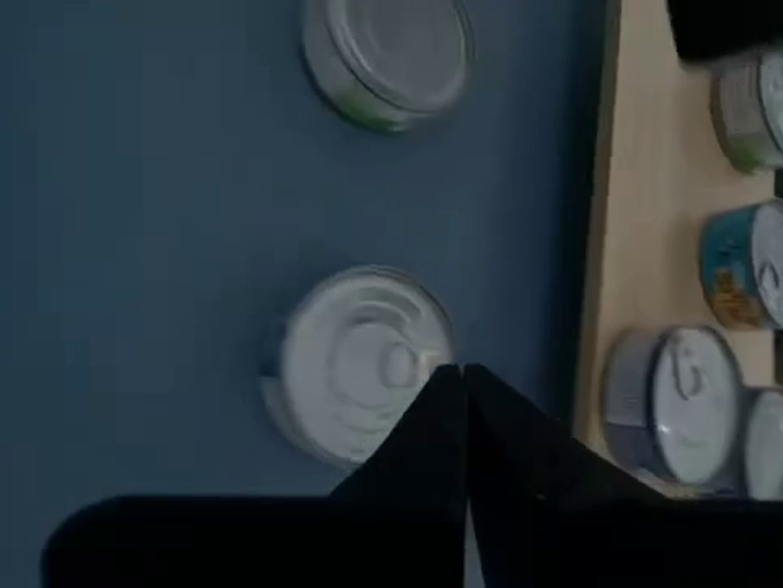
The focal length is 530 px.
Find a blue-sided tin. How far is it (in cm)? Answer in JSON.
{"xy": [756, 247], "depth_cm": 31.7}
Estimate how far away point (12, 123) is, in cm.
18.9
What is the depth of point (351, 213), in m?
0.259
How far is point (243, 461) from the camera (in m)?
0.220
